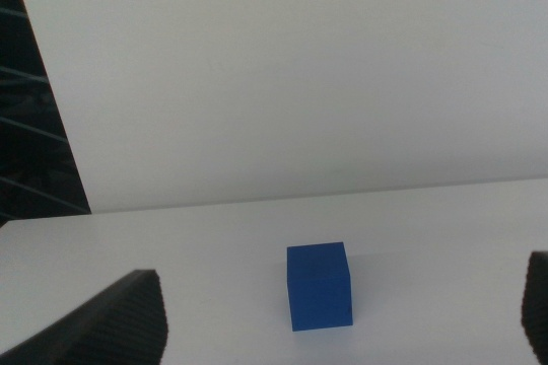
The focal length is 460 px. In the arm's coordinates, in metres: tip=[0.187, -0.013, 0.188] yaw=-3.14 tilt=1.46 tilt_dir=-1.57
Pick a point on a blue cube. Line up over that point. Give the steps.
Blue cube: pixel (319, 284)
Going straight down, the gripper lands: below the picture
Offset right in the picture ≈ -0.010 m
Offset up in the picture ≈ 0.187 m
Picture right, in the arm's axes = (cos(yaw), sin(yaw)) = (cos(-3.14), sin(-3.14)) = (-1.000, -0.002)
Picture up, in the arm's axes = (-sin(yaw), cos(yaw)) = (0.002, -1.000)
Move = offset right × picture right + offset up × picture up = -0.010 × (-1.000, -0.002) + 0.187 × (0.002, -1.000) = (0.010, -0.187) m
Target = tip + move = (0.187, -0.013) + (0.010, -0.187) = (0.197, -0.200) m
Distance to move = √(0.010² + (-0.187)²) = 0.187 m
Lined up before moving (within 0.02 m)? 0.187 ≥ 0.02, so no
